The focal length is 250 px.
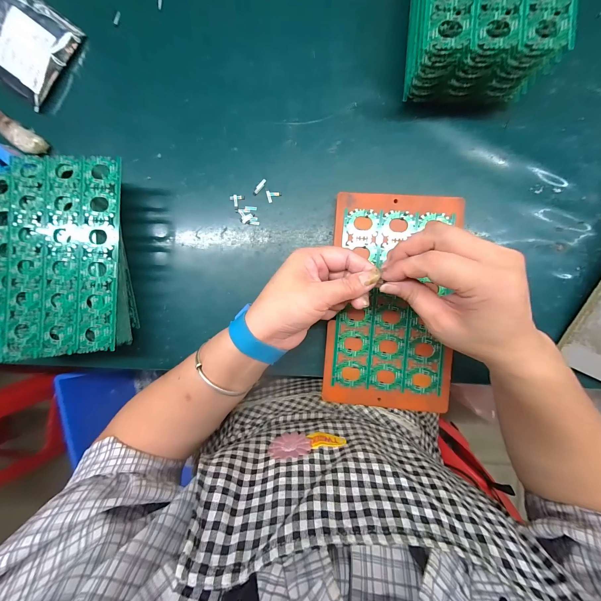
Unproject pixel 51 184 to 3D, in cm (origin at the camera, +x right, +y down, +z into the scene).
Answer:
(-26.8, -12.5, 27.2)

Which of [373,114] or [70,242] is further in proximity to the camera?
[373,114]

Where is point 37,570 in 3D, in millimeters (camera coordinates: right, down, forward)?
(-163, 167, 157)

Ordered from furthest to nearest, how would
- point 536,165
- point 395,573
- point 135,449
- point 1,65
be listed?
point 1,65 > point 536,165 > point 135,449 > point 395,573

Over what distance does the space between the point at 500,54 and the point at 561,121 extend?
0.424 feet

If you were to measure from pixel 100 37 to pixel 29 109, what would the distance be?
0.13 m

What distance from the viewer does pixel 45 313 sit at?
27.1 cm

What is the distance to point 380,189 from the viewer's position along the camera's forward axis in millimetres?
300

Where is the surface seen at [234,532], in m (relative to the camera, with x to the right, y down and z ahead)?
(-0.044, 0.154, 0.167)

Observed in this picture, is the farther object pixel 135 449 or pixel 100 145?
pixel 100 145

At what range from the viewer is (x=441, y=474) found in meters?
0.23

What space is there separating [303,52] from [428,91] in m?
0.15

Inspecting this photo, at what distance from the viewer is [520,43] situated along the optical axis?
21.5cm

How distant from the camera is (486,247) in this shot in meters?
0.17

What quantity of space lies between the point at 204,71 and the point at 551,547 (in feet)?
2.00

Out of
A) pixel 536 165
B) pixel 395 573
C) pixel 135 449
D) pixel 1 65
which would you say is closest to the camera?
pixel 395 573

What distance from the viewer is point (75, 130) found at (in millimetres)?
331

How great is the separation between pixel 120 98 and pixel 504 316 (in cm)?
47.9

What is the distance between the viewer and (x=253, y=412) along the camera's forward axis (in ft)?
1.12

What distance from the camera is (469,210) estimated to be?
296 millimetres

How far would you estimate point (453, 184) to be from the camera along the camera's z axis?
0.29 meters

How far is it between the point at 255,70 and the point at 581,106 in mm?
376
